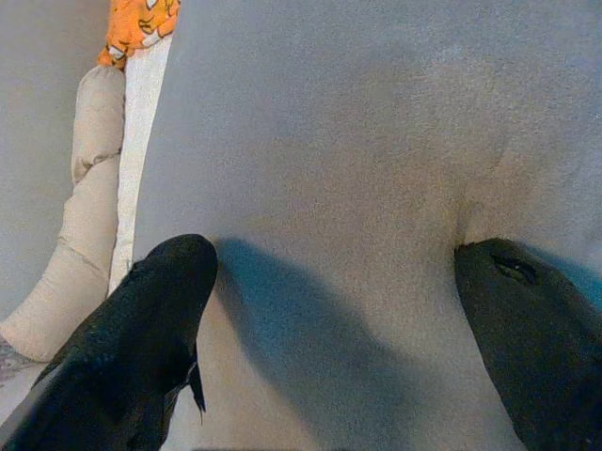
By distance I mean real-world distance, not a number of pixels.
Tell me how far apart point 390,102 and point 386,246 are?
36 millimetres

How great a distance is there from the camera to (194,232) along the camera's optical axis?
0.13 meters

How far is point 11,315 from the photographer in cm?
89.9

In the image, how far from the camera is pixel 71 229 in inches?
35.67

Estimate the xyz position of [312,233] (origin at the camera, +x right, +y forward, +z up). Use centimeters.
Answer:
(0.2, 10.5, -0.2)

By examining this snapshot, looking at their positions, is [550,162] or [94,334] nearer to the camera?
[94,334]

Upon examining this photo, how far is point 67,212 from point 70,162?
0.14 metres

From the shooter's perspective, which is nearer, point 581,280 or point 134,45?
point 581,280

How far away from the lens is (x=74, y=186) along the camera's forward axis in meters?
0.94

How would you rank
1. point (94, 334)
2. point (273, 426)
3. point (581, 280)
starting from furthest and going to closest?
point (273, 426) → point (581, 280) → point (94, 334)

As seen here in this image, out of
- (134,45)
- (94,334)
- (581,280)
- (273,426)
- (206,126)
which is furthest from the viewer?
(134,45)

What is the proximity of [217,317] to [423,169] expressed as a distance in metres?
0.07

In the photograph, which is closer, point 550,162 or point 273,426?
point 550,162

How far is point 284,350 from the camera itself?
0.359 ft

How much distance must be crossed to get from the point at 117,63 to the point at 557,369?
3.682 feet

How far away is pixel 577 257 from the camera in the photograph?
83mm

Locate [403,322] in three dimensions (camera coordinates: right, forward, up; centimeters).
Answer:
(2.5, 9.7, -2.4)

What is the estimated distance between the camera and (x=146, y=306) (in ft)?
0.22

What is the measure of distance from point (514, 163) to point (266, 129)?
0.07 m

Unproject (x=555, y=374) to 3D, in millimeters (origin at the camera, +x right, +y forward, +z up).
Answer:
(42, 65, -25)

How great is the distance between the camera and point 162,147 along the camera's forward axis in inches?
6.55

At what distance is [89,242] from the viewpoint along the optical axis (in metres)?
0.89

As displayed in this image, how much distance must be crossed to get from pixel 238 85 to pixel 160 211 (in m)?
0.06
